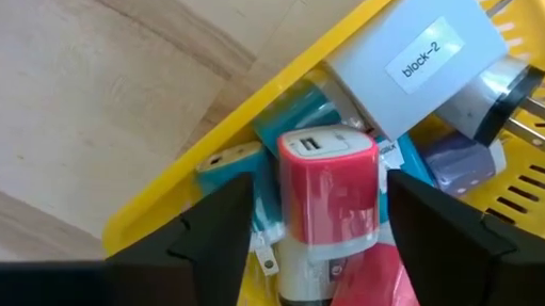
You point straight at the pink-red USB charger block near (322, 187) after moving 3 mm left and 10 mm up.
